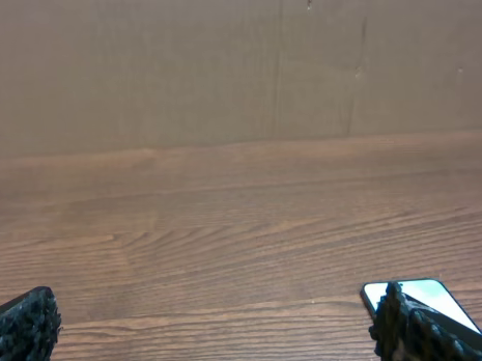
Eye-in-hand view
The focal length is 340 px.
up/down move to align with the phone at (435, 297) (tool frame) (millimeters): 142 down
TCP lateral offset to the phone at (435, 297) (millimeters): 186 to the right
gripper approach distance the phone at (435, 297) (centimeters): 14.9
